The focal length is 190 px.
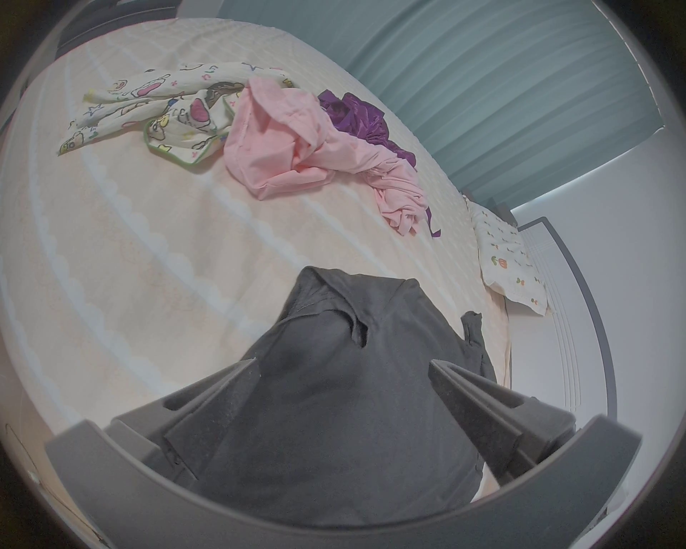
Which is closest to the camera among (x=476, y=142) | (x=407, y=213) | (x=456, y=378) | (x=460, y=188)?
(x=456, y=378)

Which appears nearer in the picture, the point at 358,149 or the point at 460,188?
the point at 358,149

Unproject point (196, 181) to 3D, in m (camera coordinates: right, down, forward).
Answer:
(-0.140, -0.090, 0.139)

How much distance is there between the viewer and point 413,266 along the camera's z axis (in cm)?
31.5

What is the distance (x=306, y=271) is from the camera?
179 mm

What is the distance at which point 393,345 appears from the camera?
0.706 ft

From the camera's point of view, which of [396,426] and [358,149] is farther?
[358,149]

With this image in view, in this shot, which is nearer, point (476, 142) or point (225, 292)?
point (225, 292)

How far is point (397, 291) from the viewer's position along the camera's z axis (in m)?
0.24

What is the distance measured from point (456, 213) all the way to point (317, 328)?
789mm

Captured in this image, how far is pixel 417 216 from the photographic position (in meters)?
0.32

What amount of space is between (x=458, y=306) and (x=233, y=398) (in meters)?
0.46

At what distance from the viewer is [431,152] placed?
1.15m

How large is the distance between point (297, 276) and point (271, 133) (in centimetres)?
15.3

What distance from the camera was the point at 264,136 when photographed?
15.6 cm

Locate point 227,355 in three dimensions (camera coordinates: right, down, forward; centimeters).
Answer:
(-8.7, 6.1, 12.1)

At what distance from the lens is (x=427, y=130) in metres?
1.03

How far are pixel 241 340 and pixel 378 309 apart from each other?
14.7 centimetres

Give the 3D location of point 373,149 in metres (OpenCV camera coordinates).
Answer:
(0.047, -0.191, 0.248)

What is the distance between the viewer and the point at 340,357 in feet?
0.56

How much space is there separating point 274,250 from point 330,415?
16.4 centimetres

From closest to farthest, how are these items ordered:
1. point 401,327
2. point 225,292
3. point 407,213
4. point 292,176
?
point 225,292 < point 292,176 < point 401,327 < point 407,213

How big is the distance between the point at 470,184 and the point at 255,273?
1.68 metres
